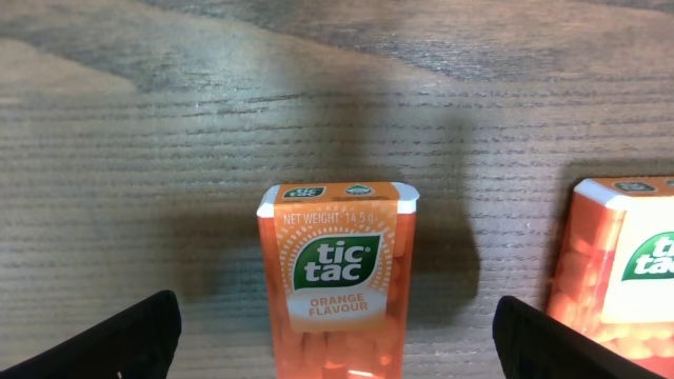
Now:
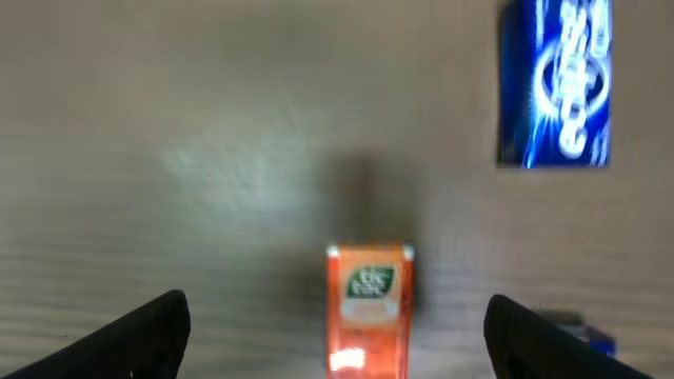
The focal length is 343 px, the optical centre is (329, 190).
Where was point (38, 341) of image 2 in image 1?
out of view
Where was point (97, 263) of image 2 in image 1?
out of view
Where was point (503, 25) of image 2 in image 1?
out of view
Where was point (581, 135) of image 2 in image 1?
out of view
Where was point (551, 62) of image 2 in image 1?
out of view
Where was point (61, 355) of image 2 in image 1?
on the gripper
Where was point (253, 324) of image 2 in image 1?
out of view
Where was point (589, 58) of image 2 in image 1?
out of view
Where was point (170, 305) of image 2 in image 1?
on the gripper
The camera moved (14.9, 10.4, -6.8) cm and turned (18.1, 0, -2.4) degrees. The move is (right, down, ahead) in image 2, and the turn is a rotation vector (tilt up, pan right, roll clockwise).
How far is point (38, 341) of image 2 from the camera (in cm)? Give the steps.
In image 1: out of view, so can't triangulate
Depth ~ 15.9 cm
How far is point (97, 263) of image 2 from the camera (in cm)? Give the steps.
In image 1: out of view, so can't triangulate
Depth ~ 15.9 cm
